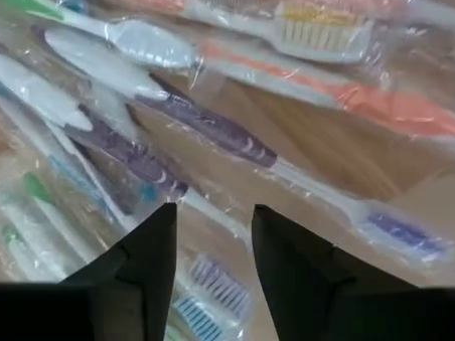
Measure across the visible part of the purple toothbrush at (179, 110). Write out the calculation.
True size ≈ 18.6 cm
Edge pixels: (35, 27), (439, 259)
Size in pixels = sqrt((439 - 35)^2 + (259 - 27)^2) = 466 px
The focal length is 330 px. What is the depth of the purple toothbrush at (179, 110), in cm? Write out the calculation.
Distance from the camera = focal length * true size / size in pixels = 330 * 18.6 / 466 = 13.2 cm
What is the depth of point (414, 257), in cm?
12.3
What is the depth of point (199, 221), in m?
0.15
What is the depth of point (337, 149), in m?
0.12
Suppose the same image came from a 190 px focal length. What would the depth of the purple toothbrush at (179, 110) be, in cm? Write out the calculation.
Distance from the camera = focal length * true size / size in pixels = 190 * 18.6 / 466 = 7.6 cm
